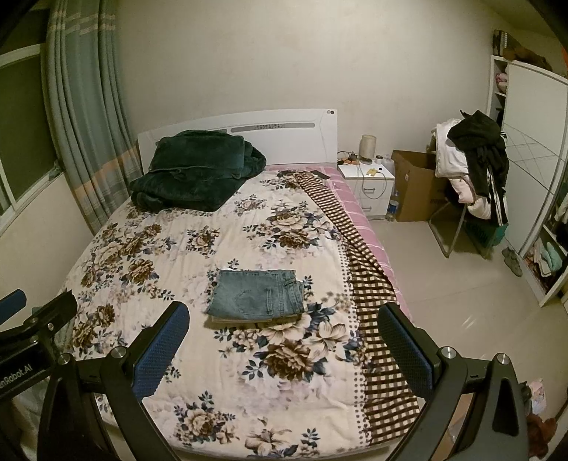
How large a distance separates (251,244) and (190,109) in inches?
59.96

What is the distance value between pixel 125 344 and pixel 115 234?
89.6 centimetres

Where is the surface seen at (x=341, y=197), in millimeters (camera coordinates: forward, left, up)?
(1493, -390, 227)

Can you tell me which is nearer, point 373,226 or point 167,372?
point 167,372

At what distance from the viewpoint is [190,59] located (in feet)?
4.77

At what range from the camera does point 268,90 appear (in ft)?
5.56

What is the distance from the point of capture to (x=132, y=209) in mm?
1500

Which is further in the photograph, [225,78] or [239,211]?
[225,78]

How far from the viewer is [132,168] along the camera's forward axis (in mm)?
1884

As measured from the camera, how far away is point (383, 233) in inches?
76.65

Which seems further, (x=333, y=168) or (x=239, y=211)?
(x=333, y=168)

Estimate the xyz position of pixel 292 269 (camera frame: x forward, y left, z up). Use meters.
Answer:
(0.999, -0.038, -0.175)

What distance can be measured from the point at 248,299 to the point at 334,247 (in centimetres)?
50.9

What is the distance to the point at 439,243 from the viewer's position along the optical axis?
5.879ft

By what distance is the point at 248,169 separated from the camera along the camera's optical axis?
5.776 feet

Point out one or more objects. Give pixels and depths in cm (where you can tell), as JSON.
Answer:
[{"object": "nightstand", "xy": [369, 183], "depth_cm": 184.1}, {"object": "cardboard box", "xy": [417, 187], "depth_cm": 177.9}, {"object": "wardrobe", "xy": [534, 172]}]

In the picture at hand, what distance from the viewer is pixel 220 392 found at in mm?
595

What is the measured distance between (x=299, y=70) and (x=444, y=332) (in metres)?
2.30
